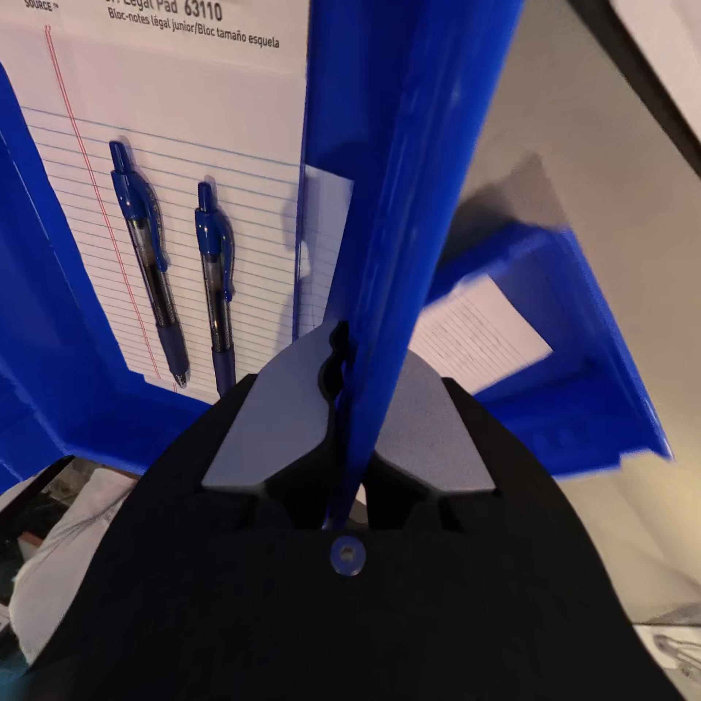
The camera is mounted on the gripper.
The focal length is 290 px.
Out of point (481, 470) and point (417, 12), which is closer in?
Point (481, 470).

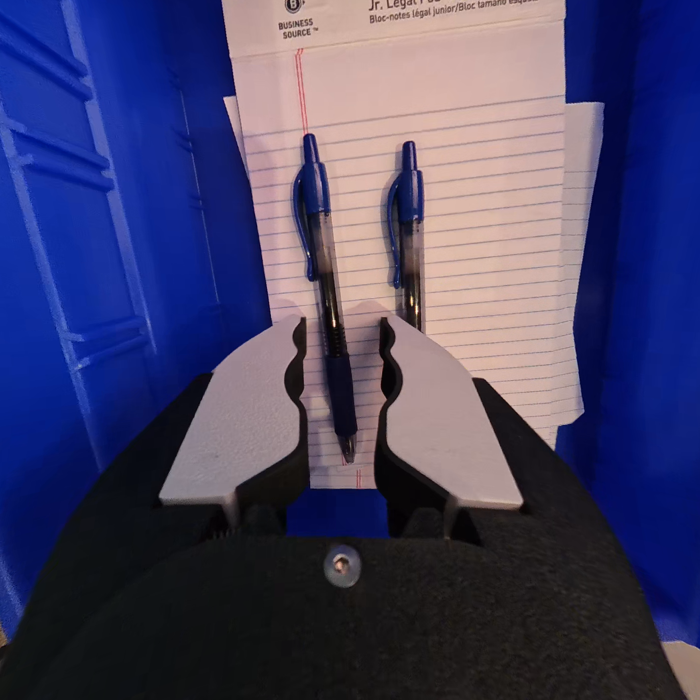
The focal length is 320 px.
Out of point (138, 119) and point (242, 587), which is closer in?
Point (242, 587).

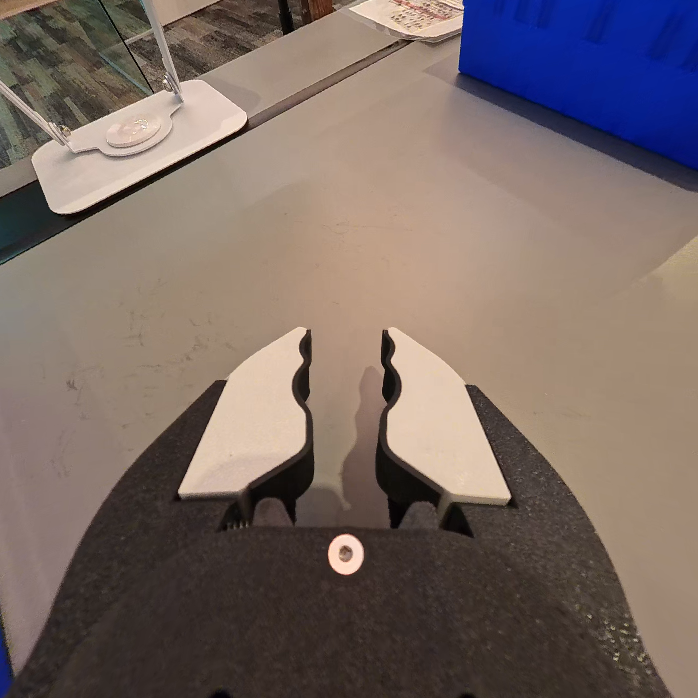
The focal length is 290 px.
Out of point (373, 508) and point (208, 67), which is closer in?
Point (373, 508).

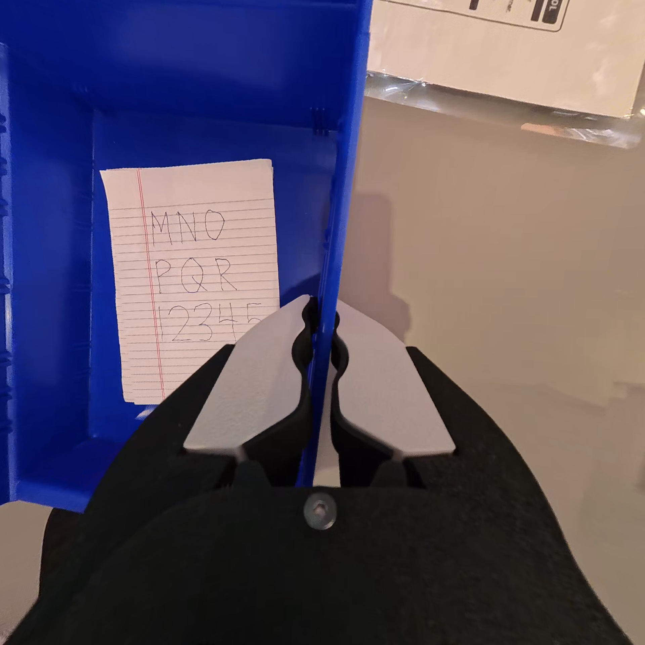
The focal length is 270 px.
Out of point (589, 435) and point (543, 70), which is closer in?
Point (543, 70).

